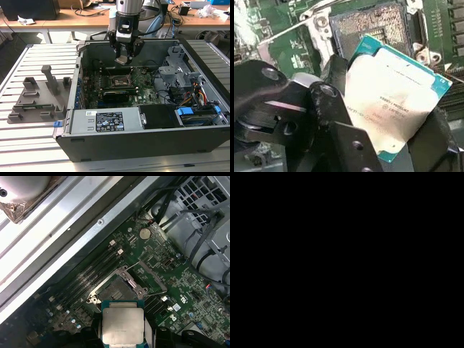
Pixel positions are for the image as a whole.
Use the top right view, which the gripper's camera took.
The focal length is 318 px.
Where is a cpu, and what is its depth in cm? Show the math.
Location: (392, 105)
Edge pixels: (346, 79), (422, 123)
Apparent size = sqrt((422 - 346)^2 + (123 - 79)^2) = 88 px
True size: about 4.2 cm
Depth = focal length * true size / apparent size = 318 * 4.2 / 88 = 15.2 cm
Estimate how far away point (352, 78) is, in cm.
14.0
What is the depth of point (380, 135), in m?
0.155
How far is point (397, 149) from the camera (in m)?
0.159
